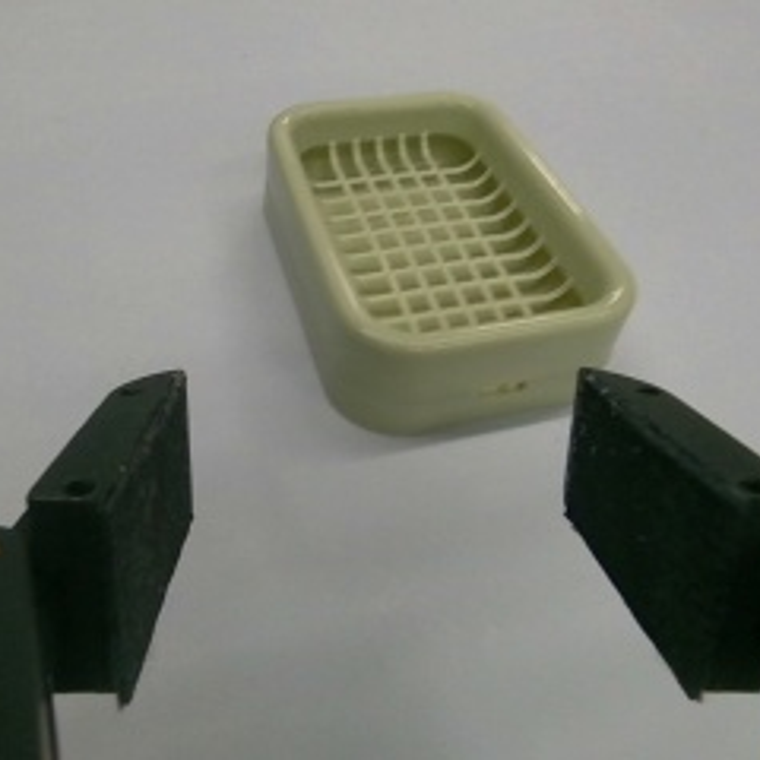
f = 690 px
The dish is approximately nine centimetres in width.
